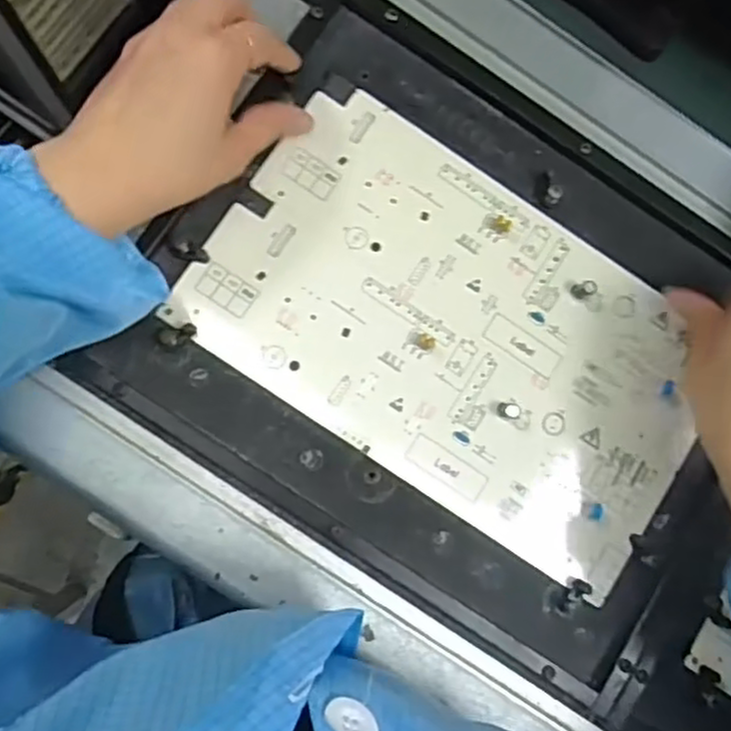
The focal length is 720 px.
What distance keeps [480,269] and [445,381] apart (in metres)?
0.07

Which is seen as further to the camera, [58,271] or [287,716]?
[58,271]

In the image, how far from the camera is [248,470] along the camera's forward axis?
0.39 m

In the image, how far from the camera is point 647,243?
44.0cm

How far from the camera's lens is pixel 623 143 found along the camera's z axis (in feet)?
1.41

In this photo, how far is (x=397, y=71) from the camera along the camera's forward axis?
0.42 metres

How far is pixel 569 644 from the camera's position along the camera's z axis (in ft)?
1.29

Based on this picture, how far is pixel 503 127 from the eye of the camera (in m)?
0.42

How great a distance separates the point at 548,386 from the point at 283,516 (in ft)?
0.54

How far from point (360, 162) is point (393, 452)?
166 mm

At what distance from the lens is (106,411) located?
0.38 m

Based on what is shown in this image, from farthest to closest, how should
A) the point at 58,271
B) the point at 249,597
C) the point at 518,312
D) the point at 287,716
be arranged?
the point at 518,312 → the point at 249,597 → the point at 58,271 → the point at 287,716

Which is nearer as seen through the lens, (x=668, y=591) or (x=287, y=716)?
(x=287, y=716)

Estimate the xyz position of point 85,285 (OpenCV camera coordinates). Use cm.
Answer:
(-12.0, -3.4, 31.0)

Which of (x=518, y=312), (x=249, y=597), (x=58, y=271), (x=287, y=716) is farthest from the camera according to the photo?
(x=518, y=312)

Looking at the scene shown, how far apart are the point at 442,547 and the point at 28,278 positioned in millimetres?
244

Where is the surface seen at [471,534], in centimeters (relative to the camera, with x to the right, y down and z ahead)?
(5.9, 9.3, 39.6)

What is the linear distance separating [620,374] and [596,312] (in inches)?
1.53

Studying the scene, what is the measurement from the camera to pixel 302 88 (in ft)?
1.35

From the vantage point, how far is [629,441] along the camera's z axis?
1.342 feet

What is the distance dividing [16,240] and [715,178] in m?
0.38

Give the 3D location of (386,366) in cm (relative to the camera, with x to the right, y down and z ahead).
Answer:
(1.2, 0.1, 40.2)
